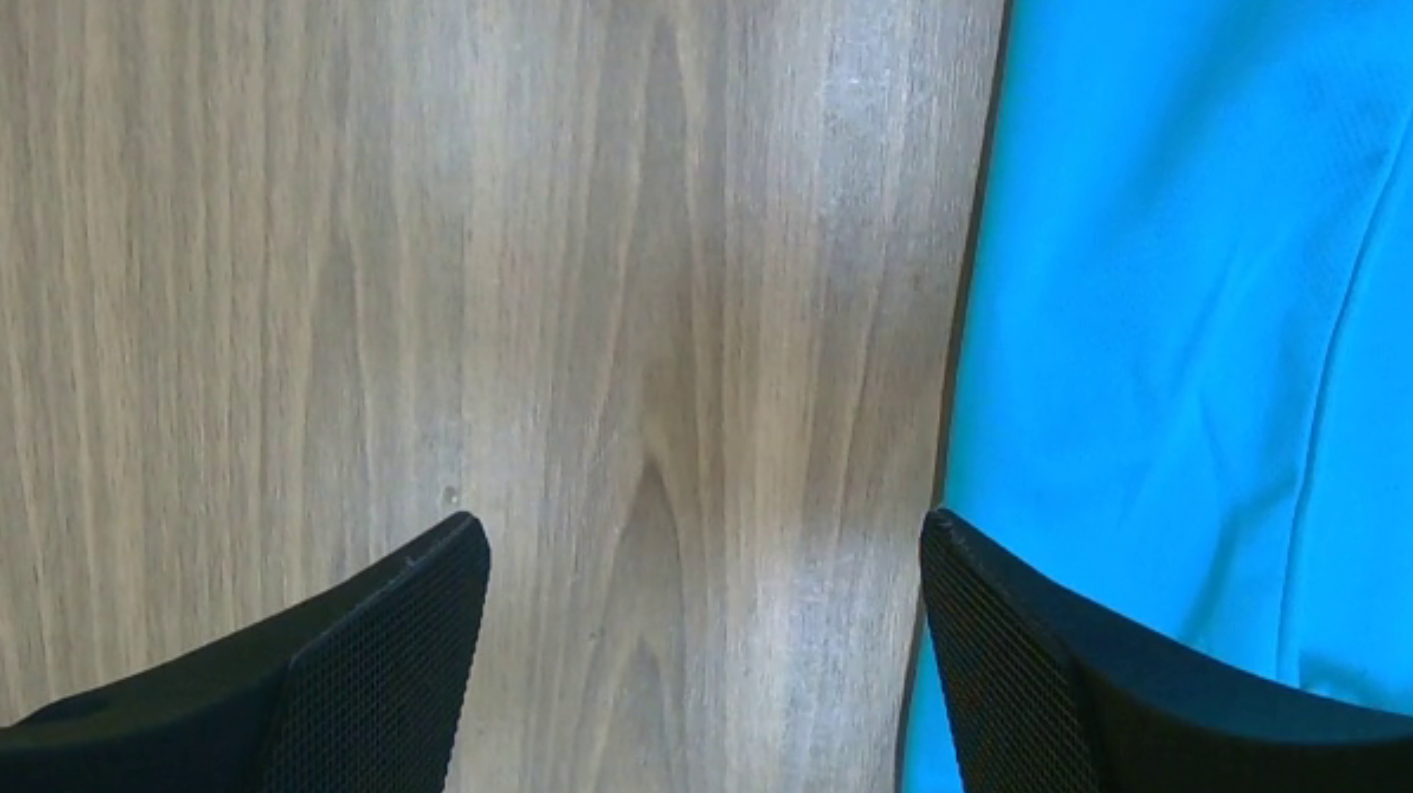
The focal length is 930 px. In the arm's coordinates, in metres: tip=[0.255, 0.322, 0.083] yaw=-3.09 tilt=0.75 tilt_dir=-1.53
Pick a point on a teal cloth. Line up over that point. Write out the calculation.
Teal cloth: at (1220, 394)
Spot straight below the gripper: (704, 459)
Offset right in the image ≈ 0.118 m
Offset up in the image ≈ 0.015 m
Image right, in the arm's axes = (cos(yaw), sin(yaw)) = (cos(-3.09), sin(-3.09)) = (-0.999, -0.052)
Image up, in the arm's axes = (-sin(yaw), cos(yaw)) = (0.052, -0.999)
Move = offset right * image right + offset up * image up = 0.118 * (-0.999, -0.052) + 0.015 * (0.052, -0.999) = (-0.117, -0.021) m
Target = tip + move = (0.255, 0.322) + (-0.117, -0.021) = (0.138, 0.301) m
Length of the move = sqrt((-0.117)^2 + (-0.021)^2) = 0.119 m
Lined up already (within 0.02 m)? 0.119 >= 0.02, so no
